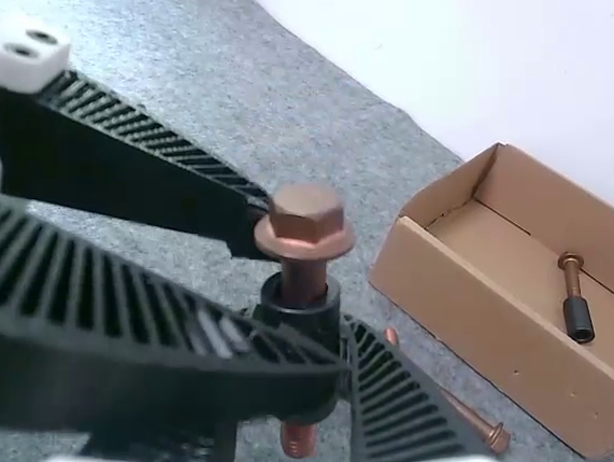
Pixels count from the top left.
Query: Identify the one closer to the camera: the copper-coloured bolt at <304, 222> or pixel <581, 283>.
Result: copper-coloured bolt at <304, 222>
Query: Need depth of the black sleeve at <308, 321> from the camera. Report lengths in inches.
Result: 4.4
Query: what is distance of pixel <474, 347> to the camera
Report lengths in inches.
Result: 12.6
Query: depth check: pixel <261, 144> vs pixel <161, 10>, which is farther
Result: pixel <161, 10>
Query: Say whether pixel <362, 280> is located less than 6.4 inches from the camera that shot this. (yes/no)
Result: No
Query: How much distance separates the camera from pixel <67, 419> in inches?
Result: 2.7
